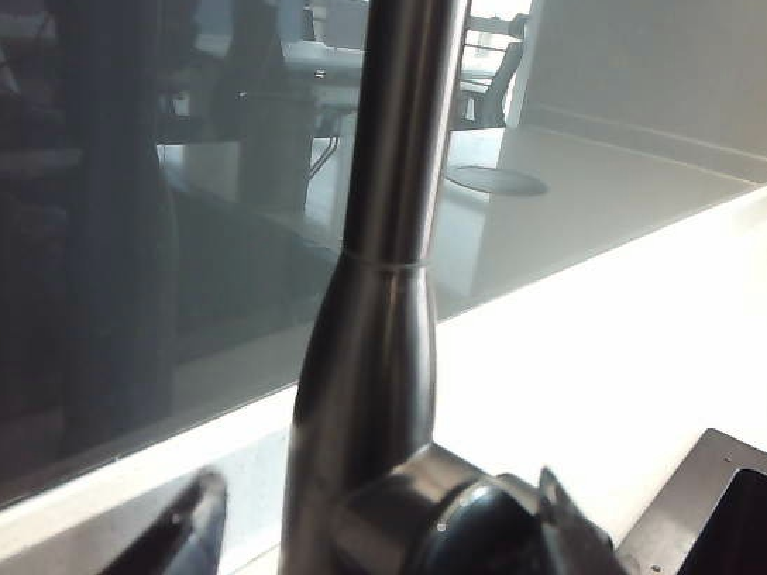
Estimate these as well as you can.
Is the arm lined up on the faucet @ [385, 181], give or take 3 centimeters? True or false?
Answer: false
